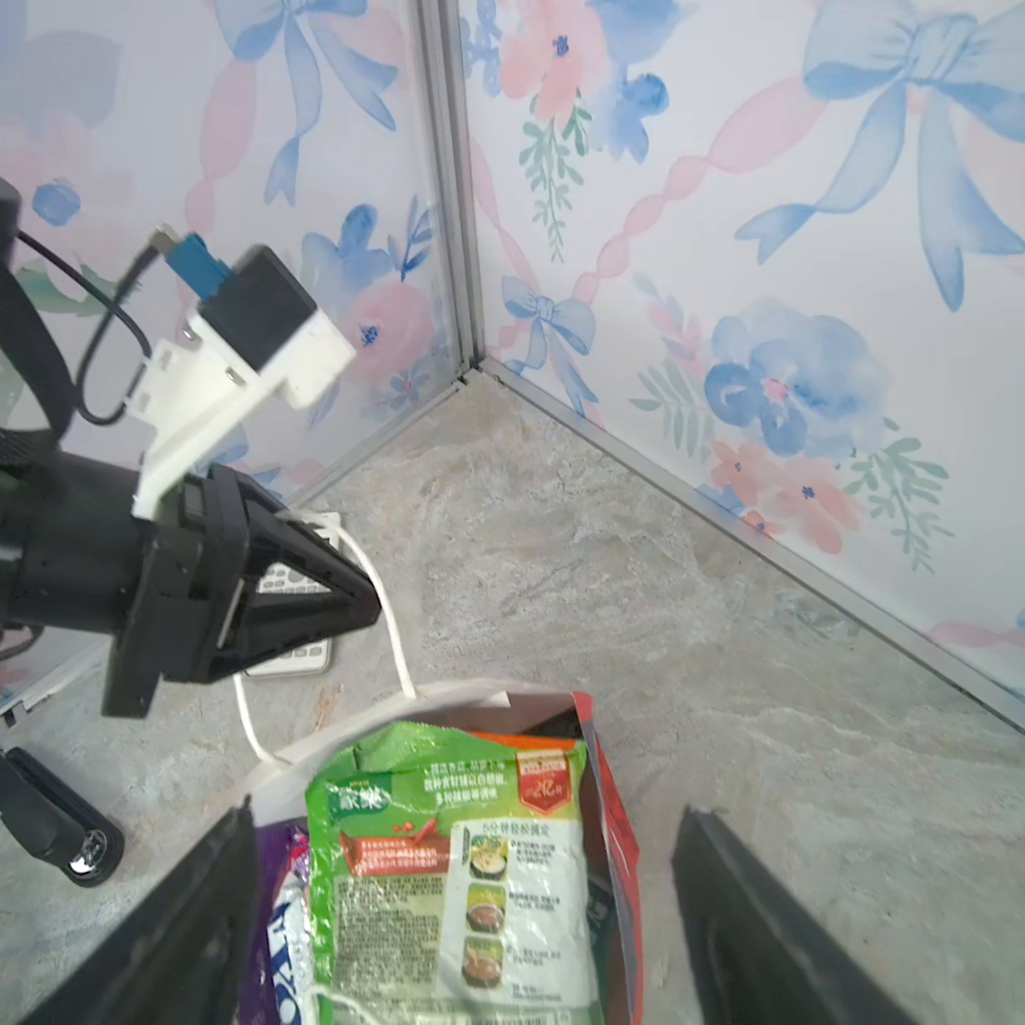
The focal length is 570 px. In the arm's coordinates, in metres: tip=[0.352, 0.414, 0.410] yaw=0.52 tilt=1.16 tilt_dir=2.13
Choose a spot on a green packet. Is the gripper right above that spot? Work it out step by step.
Green packet: at (447, 884)
Where the gripper would land: (498, 943)
Gap right in the image ≈ -0.020 m
Gap up in the image ≈ 0.019 m
Image right, in the arm's axes = (cos(yaw), sin(yaw)) = (cos(0.52), sin(0.52)) = (0.868, 0.497)
Image up, in the arm's axes = (-sin(yaw), cos(yaw)) = (-0.497, 0.868)
Move = gap right × image right + gap up × image up = -0.020 × (0.868, 0.497) + 0.019 × (-0.497, 0.868) = (-0.027, 0.007) m
New position = tip + move = (0.352, 0.414) + (-0.027, 0.007) = (0.325, 0.421) m
Distance to move = √((-0.027)² + 0.007²) = 0.028 m
Lined up (within 0.02 m)? 0.028 ≥ 0.02, so no
